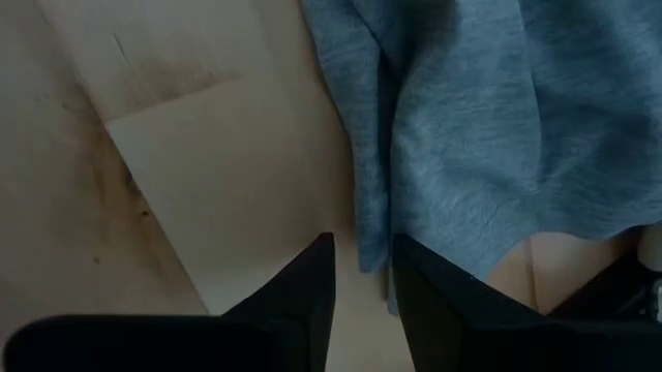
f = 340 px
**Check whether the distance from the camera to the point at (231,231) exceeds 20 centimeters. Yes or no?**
No.

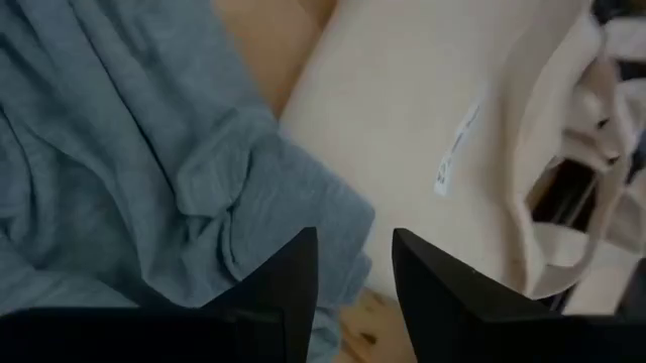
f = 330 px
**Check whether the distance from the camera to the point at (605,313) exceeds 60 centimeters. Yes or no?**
No.

